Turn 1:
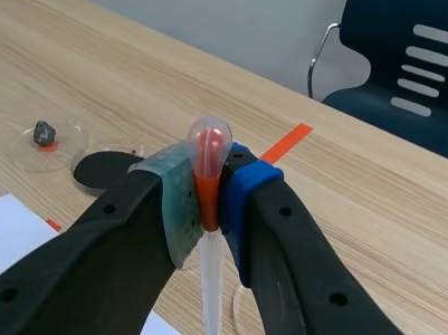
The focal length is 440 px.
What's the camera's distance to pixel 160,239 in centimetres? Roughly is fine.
About 10 cm
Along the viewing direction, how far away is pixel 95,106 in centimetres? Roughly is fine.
About 60 cm
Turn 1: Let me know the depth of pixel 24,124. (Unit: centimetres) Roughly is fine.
About 56 cm
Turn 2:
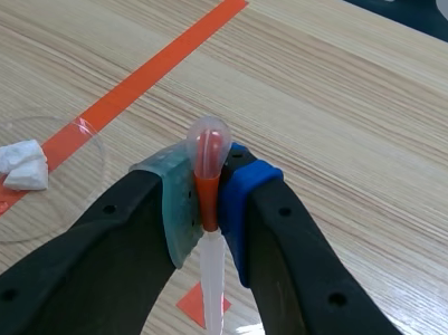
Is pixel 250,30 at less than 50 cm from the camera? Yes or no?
Yes
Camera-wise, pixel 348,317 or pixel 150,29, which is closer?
Pixel 348,317
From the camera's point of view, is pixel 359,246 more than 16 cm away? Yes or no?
Yes
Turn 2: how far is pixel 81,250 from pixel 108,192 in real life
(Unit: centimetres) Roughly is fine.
About 2 cm
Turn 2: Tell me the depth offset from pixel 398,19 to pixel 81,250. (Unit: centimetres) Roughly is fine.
About -79 cm
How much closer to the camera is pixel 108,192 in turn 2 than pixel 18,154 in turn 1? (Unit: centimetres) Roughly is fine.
43 cm
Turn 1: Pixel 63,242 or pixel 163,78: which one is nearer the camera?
Pixel 63,242
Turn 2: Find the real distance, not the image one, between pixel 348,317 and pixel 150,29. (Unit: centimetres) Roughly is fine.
About 33 cm
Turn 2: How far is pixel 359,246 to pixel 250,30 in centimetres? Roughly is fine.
About 20 cm
